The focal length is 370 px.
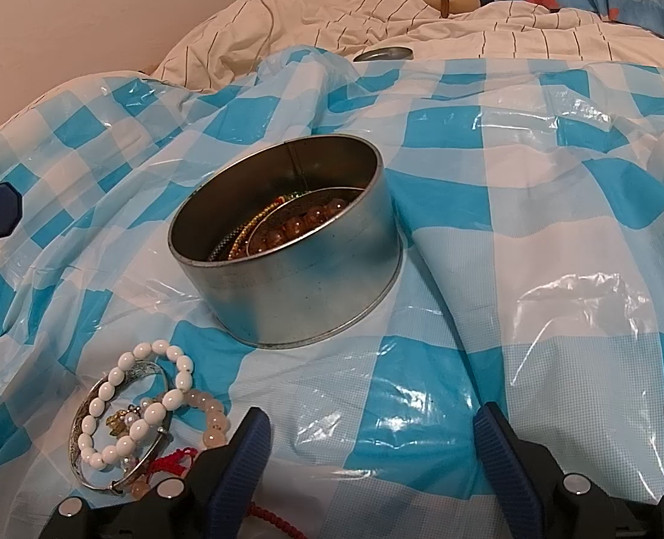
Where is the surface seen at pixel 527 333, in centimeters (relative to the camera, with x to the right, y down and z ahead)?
(5.5, 1.7, 9.4)

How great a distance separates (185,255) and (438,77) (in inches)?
14.70

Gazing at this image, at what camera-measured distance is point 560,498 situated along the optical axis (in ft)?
0.18

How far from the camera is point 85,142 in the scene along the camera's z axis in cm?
36.9

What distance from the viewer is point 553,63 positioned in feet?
1.18

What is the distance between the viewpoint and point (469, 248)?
12.7 cm

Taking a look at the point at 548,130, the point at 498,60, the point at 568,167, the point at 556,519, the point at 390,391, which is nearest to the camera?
the point at 556,519

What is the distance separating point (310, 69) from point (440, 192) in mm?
220

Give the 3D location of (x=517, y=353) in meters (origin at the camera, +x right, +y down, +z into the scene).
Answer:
(0.051, 0.022, 0.092)

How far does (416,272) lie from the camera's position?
152mm

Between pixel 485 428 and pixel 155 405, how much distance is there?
0.400 ft

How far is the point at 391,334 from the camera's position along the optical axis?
13.0 centimetres

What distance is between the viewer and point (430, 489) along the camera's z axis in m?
0.09

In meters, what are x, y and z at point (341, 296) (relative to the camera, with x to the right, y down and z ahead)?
(0.004, 0.010, 0.139)

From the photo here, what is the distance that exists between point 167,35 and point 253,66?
0.28 metres

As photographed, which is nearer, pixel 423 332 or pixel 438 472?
pixel 438 472

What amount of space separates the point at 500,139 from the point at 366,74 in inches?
11.44

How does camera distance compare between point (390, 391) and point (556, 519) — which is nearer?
point (556, 519)

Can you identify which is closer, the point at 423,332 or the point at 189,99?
the point at 423,332

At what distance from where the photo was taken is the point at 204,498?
0.07m

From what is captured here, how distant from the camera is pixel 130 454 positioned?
4.80 inches

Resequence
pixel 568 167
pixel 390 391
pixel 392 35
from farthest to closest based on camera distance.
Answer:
pixel 392 35
pixel 568 167
pixel 390 391

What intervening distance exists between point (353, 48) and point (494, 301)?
0.69 metres
